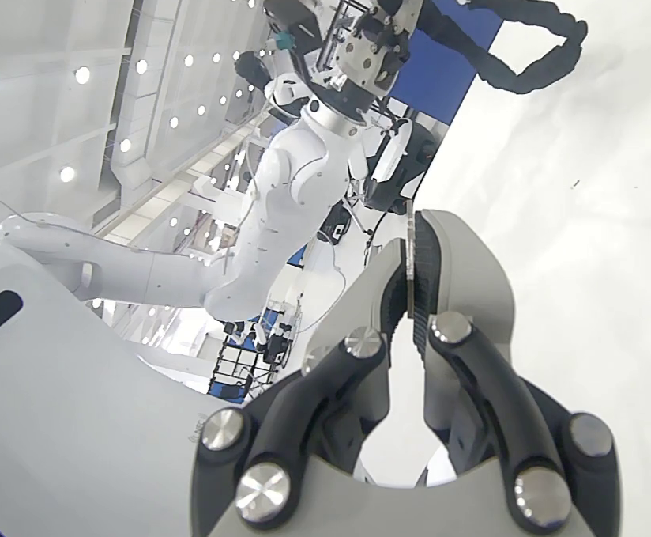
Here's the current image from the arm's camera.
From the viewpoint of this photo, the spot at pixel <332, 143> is 17.8 in away.
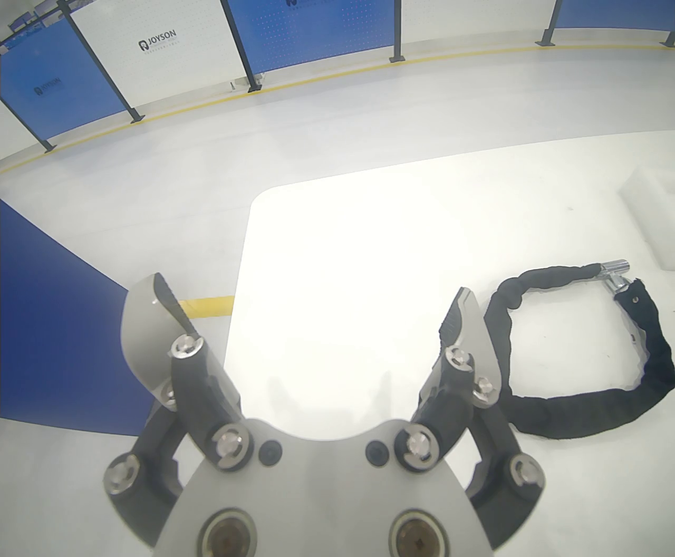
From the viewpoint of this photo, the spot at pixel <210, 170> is 74.6 in away.
